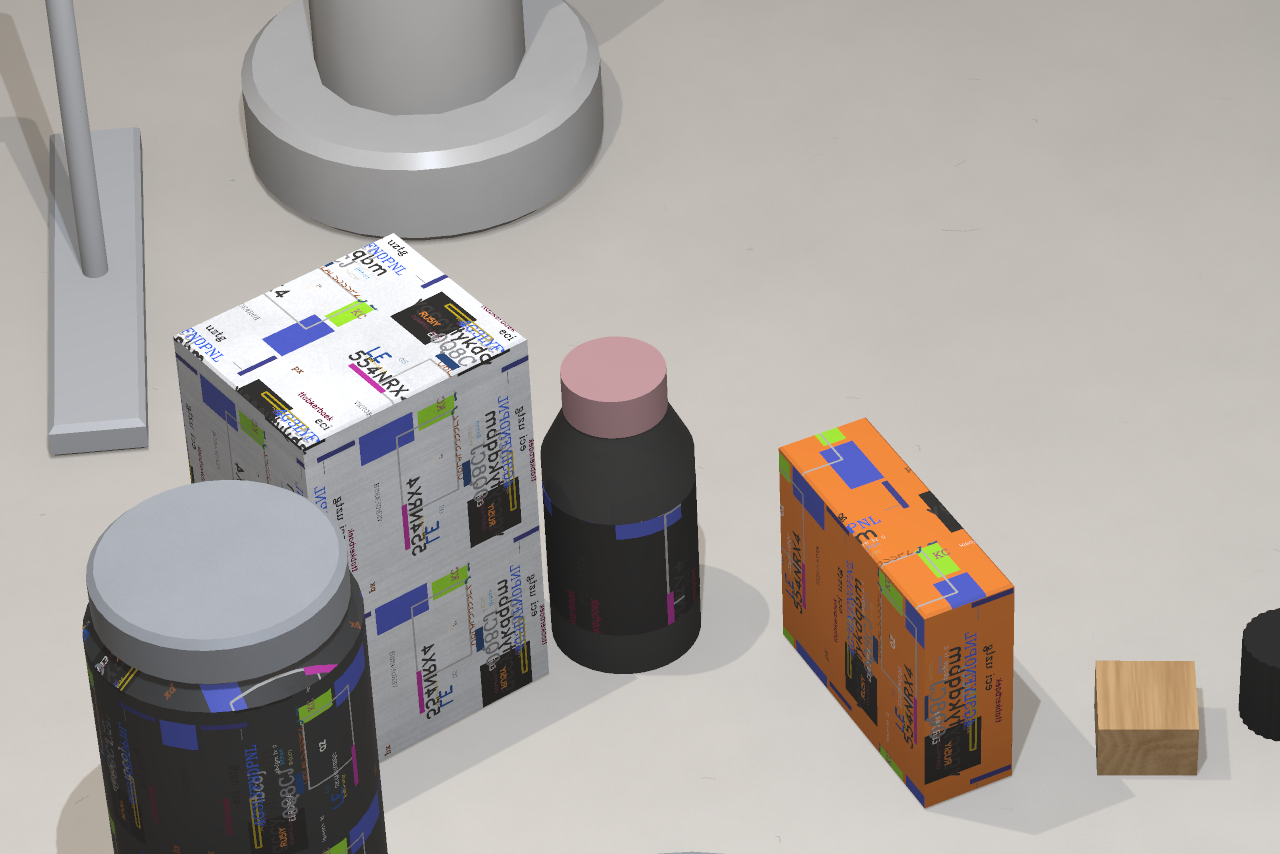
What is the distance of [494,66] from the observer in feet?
5.145

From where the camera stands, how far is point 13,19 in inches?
66.17

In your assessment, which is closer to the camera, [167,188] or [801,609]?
[801,609]

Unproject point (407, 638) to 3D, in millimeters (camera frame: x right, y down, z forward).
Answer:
(-65, 59, 1357)

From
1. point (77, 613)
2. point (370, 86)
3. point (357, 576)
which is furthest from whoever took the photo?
point (370, 86)

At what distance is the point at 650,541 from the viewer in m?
1.373

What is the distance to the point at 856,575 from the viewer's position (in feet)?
4.410

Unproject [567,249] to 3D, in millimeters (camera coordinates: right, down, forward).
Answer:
(-23, -58, 1564)

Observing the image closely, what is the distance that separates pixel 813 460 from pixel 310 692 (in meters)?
0.206

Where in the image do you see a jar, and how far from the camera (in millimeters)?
(232,677), 1204 millimeters

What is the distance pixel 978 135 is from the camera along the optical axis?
160.5 cm

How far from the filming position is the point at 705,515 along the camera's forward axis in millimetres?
1457

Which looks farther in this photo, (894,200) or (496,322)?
(894,200)

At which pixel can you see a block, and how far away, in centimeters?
[1146, 718], 135.3 centimeters

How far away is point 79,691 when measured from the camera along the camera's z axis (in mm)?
1405

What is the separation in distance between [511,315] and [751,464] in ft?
0.356

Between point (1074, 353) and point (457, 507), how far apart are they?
0.256 m

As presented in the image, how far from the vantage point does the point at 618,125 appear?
5.307ft

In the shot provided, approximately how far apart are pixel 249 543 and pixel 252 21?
480 mm
